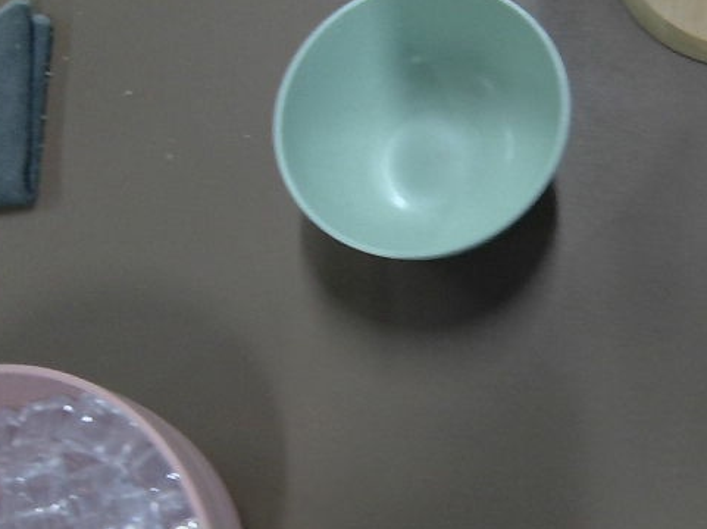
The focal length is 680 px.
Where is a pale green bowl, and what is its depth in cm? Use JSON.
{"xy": [422, 115], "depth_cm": 36.3}
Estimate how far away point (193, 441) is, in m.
0.35
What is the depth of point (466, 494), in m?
0.33
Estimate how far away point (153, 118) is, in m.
0.39
